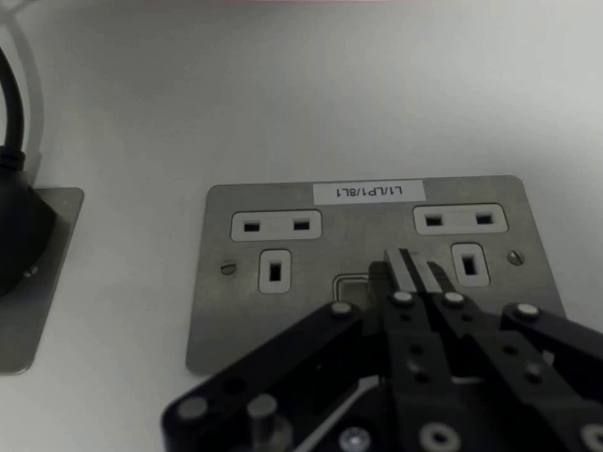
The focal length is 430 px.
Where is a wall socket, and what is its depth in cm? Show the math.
Location: (357, 235)
Edge pixels: (195, 283), (535, 225)
Size in the image = √((535 − 195)² + (283 − 225)²) = 345 px
Real size ≈ 14.9 cm
Distance = focal length × real size ÷ size in the image = 430 × 14.9 ÷ 345 = 18.6 cm
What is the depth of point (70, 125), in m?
0.228
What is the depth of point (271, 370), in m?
0.095
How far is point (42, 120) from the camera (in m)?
0.230
